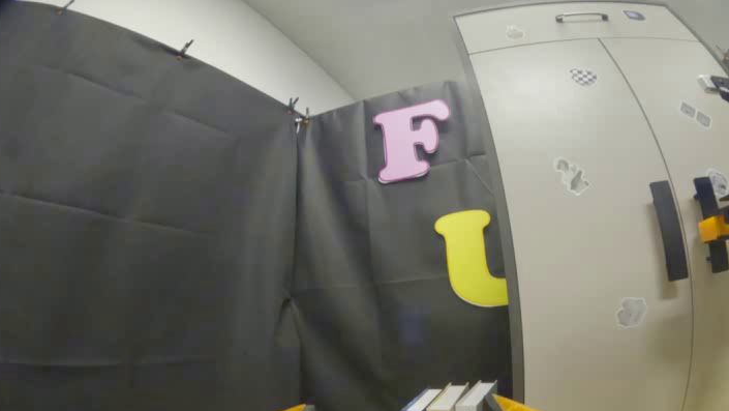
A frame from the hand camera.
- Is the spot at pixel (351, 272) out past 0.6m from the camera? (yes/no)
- Yes.
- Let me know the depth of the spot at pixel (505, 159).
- 47cm.
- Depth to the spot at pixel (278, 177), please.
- 121cm.
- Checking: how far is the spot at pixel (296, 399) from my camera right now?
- 88cm.
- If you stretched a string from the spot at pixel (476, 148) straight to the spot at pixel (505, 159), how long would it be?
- 64cm.
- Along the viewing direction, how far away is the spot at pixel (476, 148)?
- 108cm.
